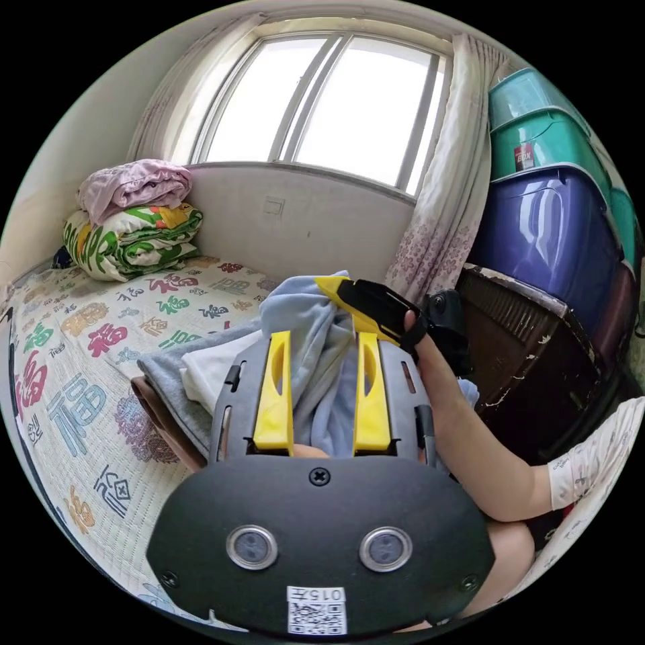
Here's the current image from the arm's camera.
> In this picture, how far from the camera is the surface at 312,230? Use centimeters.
I'd say 123.9cm.
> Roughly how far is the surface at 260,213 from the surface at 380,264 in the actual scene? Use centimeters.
Around 97.2cm, point to point.
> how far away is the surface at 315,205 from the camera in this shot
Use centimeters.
It's about 116.1cm away.
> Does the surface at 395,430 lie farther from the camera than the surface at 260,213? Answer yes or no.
No.
